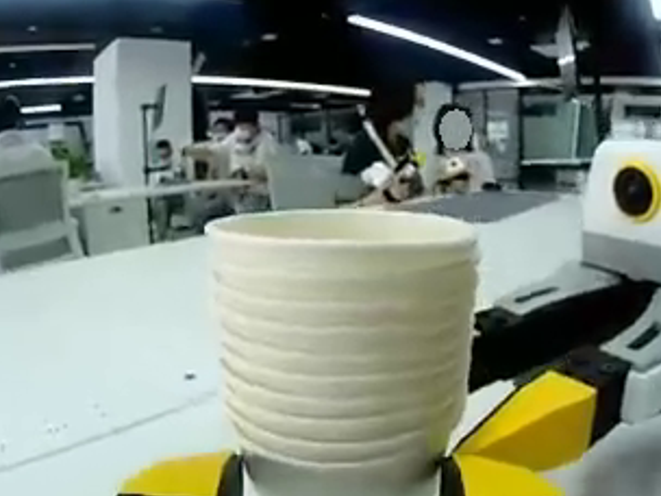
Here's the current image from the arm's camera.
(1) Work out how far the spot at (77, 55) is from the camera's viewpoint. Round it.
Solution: The camera is 519 centimeters from the spot at (77, 55).
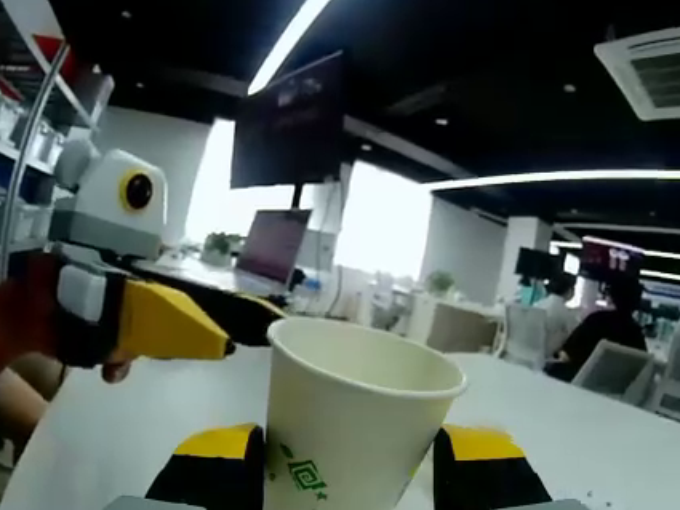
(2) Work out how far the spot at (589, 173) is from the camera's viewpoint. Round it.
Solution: The camera is 319 centimeters from the spot at (589, 173).
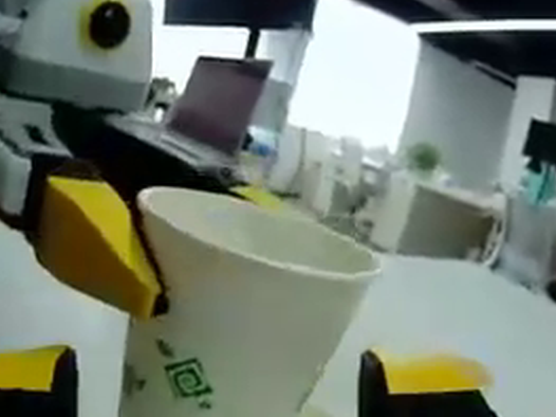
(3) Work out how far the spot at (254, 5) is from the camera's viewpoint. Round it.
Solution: The camera is 87 centimeters from the spot at (254, 5).
